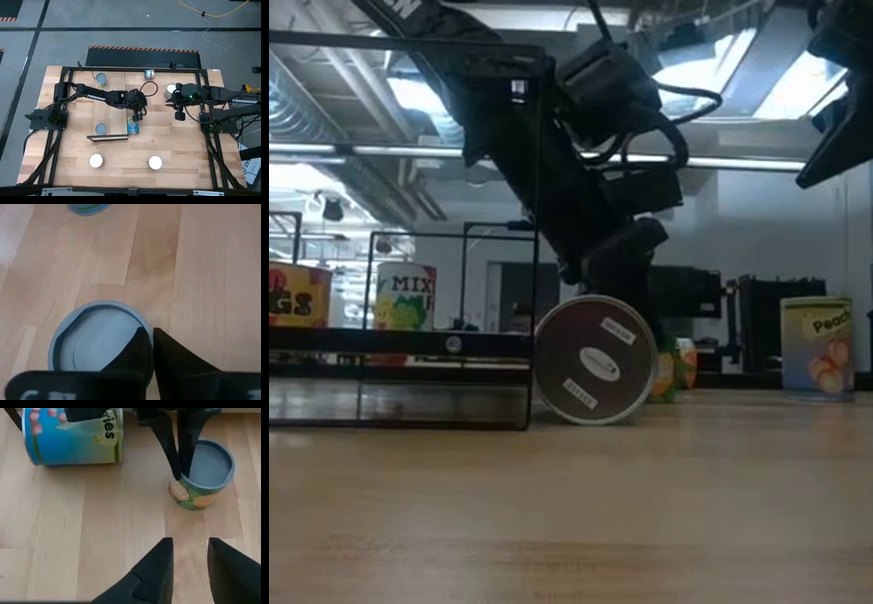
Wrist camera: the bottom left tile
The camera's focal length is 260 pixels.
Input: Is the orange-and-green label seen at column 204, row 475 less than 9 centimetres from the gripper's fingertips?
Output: No.
